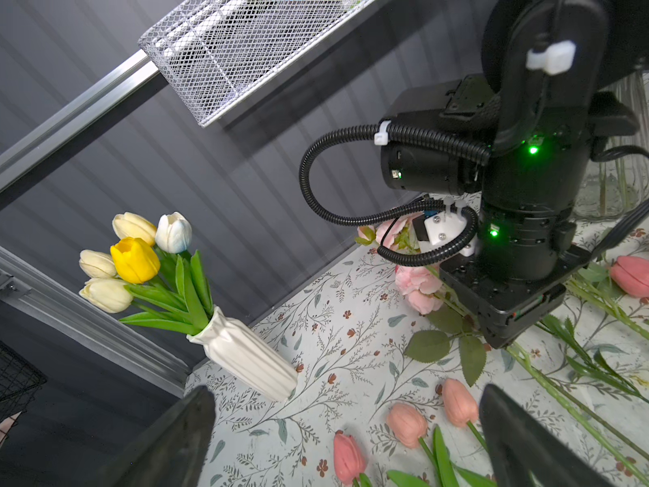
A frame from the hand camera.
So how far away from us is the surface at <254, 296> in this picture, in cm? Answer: 65.7
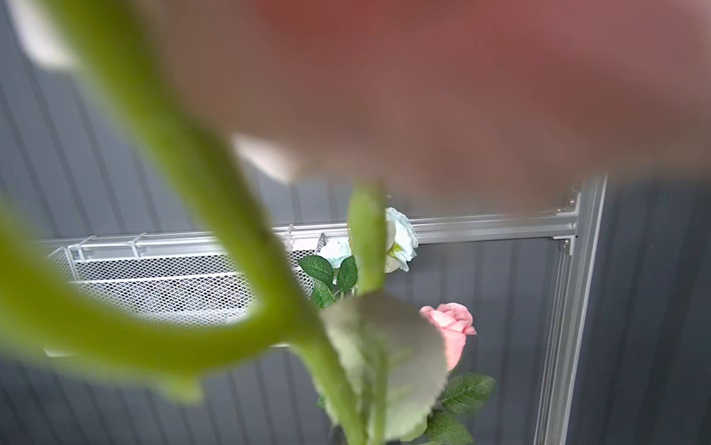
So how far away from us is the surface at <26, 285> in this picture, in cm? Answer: 3.5
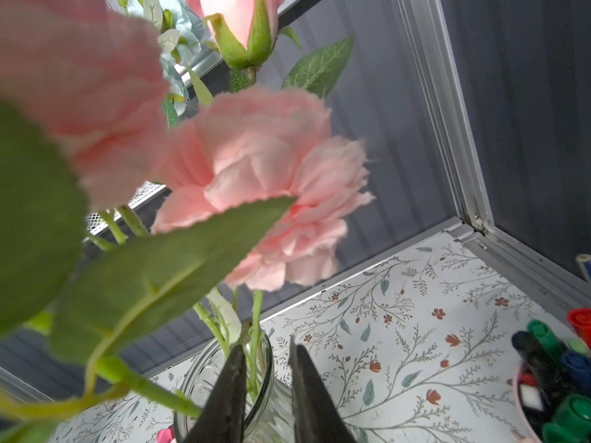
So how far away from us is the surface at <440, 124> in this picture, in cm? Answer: 43.3
